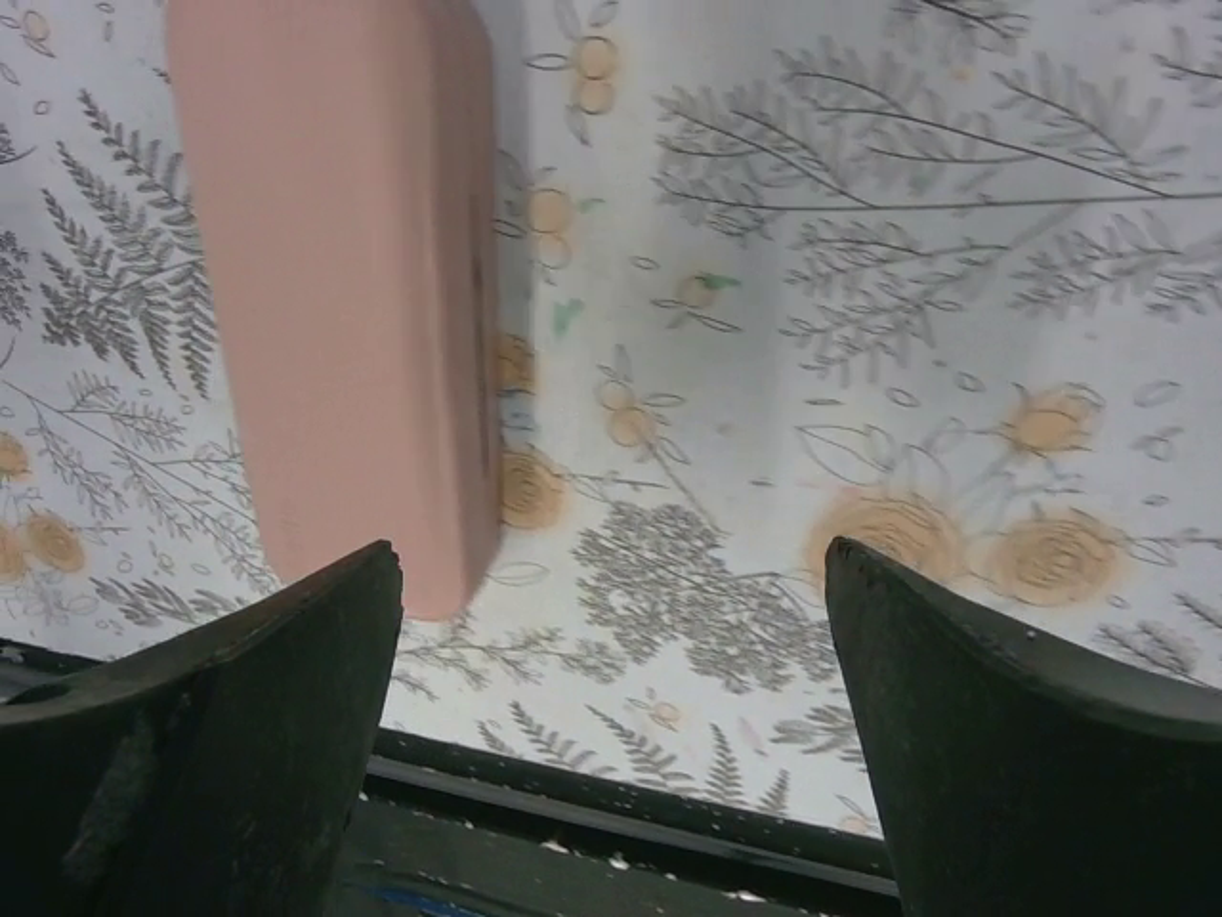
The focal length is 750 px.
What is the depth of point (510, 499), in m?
0.23
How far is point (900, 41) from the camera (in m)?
0.15
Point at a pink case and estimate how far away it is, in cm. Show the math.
Pixel: (335, 287)
Edge pixels: (217, 312), (496, 307)
Size in pixels = √((496 - 217)² + (312 - 307)²) = 279 px
True size ≈ 7.1 cm
Distance = focal length × true size / size in pixels = 750 × 7.1 / 279 = 19.1 cm
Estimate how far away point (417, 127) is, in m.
0.16
